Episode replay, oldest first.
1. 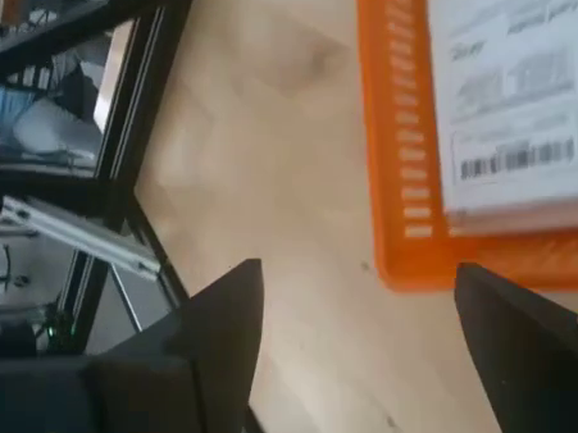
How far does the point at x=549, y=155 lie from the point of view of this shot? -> 4.6 inches
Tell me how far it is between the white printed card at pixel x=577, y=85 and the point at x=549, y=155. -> 0.8 inches
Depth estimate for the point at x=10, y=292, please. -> 157.9 inches
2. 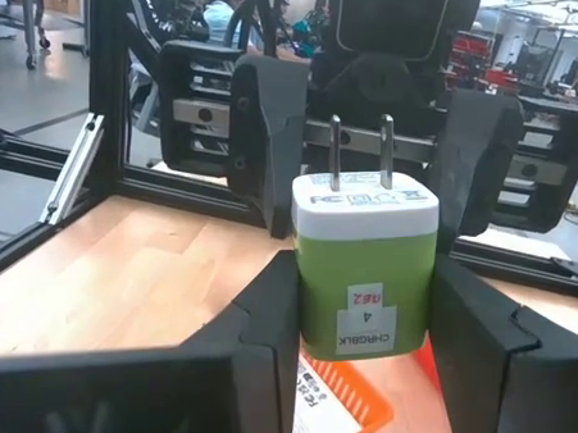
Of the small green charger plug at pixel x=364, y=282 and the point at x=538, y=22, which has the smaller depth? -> The small green charger plug at pixel x=364, y=282
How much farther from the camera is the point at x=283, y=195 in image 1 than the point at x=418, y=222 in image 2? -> 7.2 inches
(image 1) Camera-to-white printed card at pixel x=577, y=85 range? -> 4.4 inches
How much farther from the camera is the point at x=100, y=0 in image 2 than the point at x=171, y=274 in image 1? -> 4.2 inches
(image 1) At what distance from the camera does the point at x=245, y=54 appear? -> 12.1 inches
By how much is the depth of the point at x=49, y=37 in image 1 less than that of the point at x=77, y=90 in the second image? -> 130.2 inches
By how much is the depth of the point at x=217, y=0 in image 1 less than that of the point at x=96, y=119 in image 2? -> 8.2 inches
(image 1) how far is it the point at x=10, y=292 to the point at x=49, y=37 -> 173.3 inches
